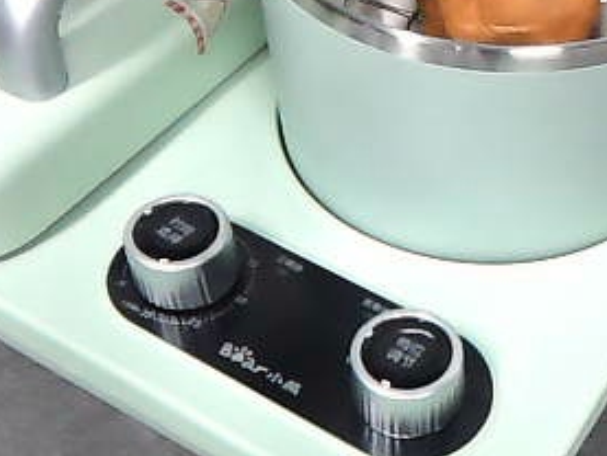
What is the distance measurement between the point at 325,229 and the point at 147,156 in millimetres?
73

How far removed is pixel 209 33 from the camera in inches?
14.84

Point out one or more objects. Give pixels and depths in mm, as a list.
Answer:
- small steamer [496,121]: 280 mm

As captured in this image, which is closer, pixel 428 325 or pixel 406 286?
pixel 428 325

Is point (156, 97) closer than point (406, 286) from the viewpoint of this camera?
No

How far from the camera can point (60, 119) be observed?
1.111 ft

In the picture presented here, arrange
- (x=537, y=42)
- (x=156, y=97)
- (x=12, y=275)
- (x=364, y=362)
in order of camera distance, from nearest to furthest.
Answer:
(x=364, y=362) < (x=537, y=42) < (x=12, y=275) < (x=156, y=97)

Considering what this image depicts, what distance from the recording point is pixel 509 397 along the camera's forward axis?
29.0 cm

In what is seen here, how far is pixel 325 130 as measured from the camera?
1.043ft

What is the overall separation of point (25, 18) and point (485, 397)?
0.604 ft

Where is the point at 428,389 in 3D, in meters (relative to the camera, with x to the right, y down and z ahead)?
(0.035, 0.045, 0.271)

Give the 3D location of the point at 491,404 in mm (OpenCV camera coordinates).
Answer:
(56, 53, 289)

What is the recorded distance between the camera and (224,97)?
39.0 cm

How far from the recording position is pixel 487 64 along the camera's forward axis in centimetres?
26.7

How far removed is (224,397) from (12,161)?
103mm

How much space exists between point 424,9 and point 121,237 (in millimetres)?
127

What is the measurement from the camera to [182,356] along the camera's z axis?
1.006ft

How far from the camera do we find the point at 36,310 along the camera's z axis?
32.6 cm
